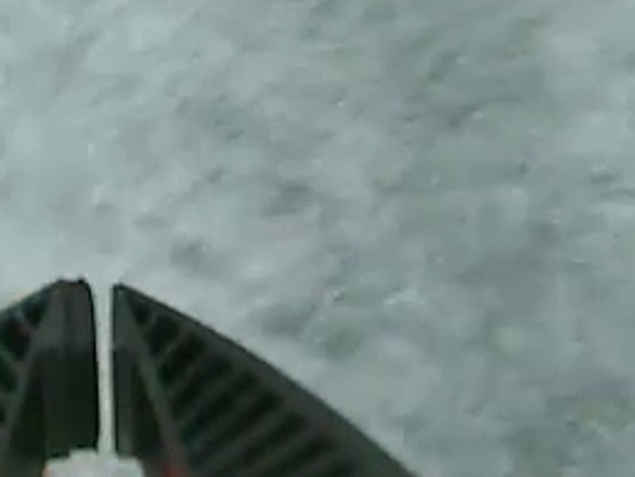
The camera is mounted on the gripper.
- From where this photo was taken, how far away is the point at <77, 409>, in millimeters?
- Approx. 123 mm.
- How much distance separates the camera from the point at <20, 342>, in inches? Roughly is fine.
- Approx. 5 in.
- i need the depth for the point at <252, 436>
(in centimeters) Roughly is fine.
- Approx. 11 cm.
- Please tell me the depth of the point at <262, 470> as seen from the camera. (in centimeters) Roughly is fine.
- Approx. 10 cm.
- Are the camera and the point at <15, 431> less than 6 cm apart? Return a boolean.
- False
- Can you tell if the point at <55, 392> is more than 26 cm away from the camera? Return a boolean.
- False
